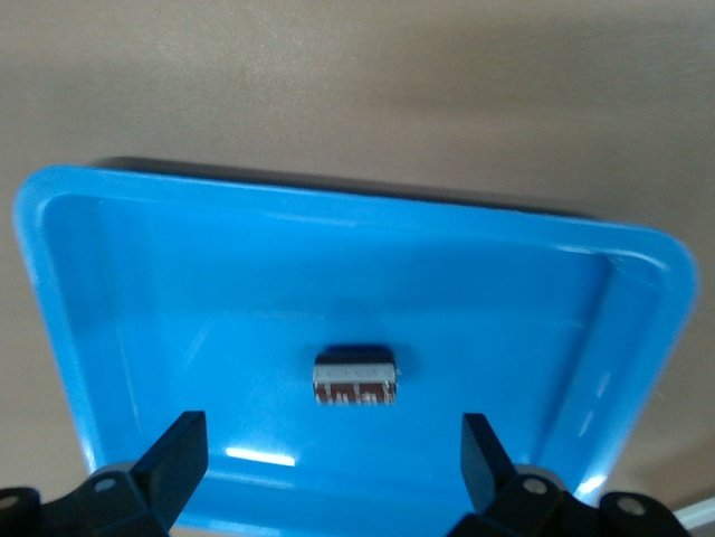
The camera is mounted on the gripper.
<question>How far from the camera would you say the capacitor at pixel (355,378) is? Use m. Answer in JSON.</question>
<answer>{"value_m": 0.250}</answer>
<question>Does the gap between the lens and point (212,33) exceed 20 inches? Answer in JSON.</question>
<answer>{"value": false}</answer>
